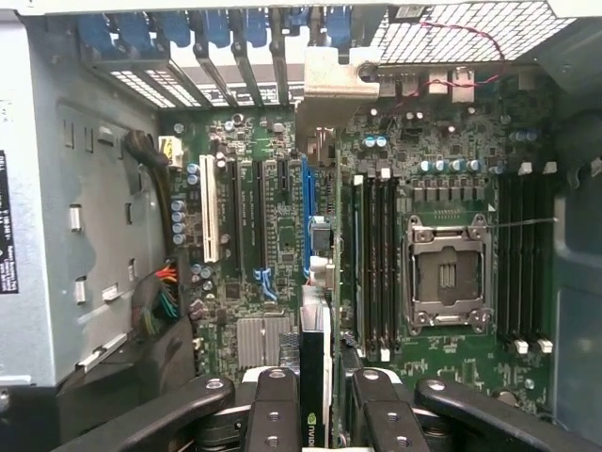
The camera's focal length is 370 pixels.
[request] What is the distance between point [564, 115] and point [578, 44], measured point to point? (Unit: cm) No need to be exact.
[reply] approximately 9 cm
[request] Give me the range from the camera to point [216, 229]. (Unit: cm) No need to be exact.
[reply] approximately 30 cm
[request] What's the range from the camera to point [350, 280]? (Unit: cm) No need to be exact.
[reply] approximately 31 cm
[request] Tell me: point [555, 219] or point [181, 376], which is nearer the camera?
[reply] point [181, 376]
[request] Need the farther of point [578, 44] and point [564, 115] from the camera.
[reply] point [564, 115]
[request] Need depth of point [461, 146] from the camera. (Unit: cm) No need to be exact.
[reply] approximately 31 cm
